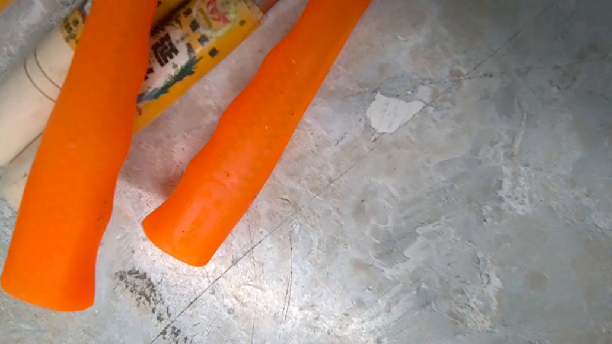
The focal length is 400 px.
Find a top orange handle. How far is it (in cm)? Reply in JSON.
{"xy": [202, 211], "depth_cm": 15.5}
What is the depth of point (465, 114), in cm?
14.8
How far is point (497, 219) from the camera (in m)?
0.157
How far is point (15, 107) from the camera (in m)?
0.151
